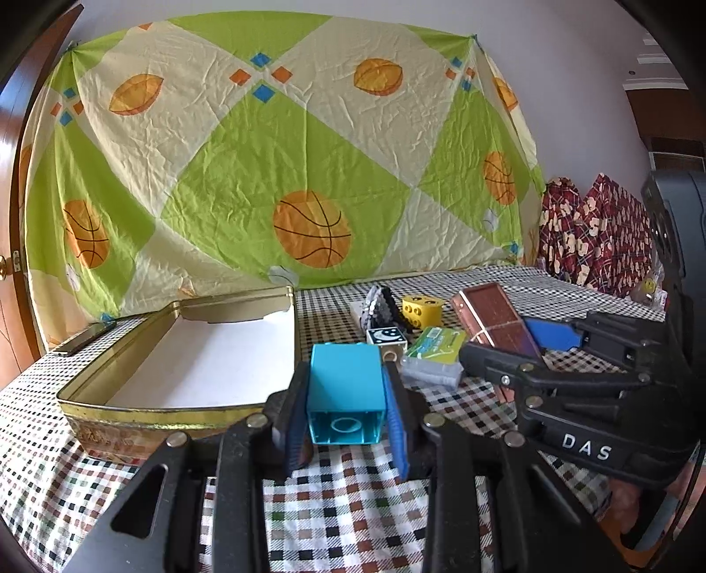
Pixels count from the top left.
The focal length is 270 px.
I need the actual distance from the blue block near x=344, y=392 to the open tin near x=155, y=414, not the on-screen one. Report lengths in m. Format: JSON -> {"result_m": 0.103}
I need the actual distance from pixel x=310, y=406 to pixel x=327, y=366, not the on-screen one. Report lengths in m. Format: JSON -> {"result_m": 0.021}
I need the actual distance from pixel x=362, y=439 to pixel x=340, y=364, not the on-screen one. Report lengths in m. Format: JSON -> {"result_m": 0.036}
